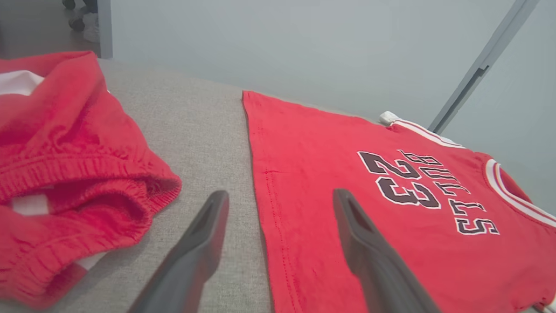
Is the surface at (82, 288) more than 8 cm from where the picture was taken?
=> yes
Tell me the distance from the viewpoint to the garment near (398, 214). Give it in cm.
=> That's 27 cm.
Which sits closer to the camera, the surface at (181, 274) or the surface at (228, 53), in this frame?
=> The surface at (181, 274) is closest.
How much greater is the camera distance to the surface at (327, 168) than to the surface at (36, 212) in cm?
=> I'd say 15 cm.
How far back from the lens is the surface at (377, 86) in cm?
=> 79 cm from the camera.
